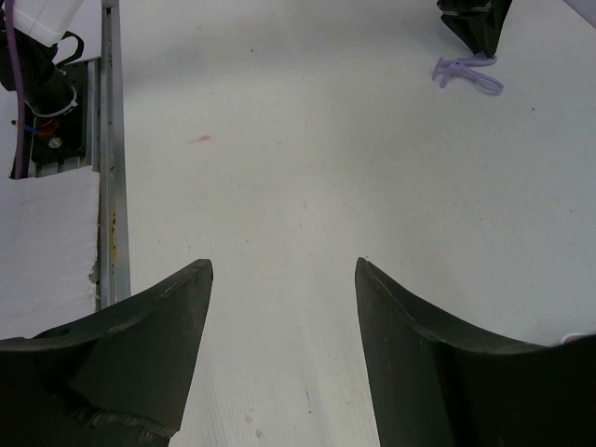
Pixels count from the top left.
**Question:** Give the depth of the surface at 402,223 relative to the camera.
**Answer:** The camera is 40.4 cm from the surface at 402,223.

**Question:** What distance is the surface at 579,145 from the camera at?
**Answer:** Approximately 43.4 cm.

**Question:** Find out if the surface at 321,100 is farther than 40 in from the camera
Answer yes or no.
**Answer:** no

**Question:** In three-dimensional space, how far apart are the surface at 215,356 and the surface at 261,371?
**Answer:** About 4.7 cm.

